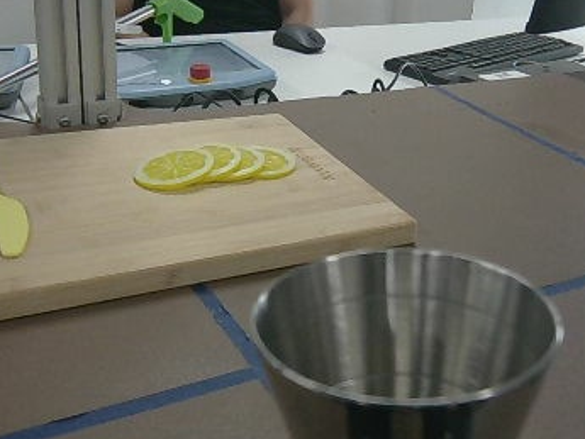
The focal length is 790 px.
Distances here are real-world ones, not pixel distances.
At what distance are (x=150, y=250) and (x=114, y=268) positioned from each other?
28 millimetres

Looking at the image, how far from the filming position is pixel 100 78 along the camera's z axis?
27.12 inches

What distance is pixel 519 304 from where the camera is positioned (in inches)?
5.50

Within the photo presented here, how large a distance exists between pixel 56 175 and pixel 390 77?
80.6cm

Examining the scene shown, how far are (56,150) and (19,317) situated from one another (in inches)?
8.08

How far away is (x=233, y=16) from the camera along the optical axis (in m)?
1.78

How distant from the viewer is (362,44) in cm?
147.1

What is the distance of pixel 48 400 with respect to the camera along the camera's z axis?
38.9 centimetres

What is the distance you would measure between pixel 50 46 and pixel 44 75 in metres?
0.03

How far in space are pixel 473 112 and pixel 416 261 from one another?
70.2 centimetres

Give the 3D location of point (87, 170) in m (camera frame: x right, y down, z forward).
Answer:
(-0.150, -0.036, 0.587)

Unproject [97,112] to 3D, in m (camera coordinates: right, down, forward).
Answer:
(-0.170, -0.094, 0.698)

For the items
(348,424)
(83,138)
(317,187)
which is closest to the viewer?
(348,424)

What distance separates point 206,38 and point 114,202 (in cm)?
92.5

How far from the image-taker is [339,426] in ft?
0.38

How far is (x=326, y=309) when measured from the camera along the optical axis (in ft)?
0.50

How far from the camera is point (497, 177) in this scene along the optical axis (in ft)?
2.19

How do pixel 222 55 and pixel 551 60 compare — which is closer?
pixel 222 55

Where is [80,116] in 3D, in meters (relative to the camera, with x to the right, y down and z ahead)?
(-0.183, -0.090, 0.693)

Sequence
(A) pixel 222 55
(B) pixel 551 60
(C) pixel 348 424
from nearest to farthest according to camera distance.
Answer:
(C) pixel 348 424
(A) pixel 222 55
(B) pixel 551 60

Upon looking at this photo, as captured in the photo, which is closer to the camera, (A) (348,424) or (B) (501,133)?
(A) (348,424)

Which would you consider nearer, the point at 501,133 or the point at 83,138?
the point at 83,138

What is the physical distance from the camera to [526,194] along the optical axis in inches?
25.06
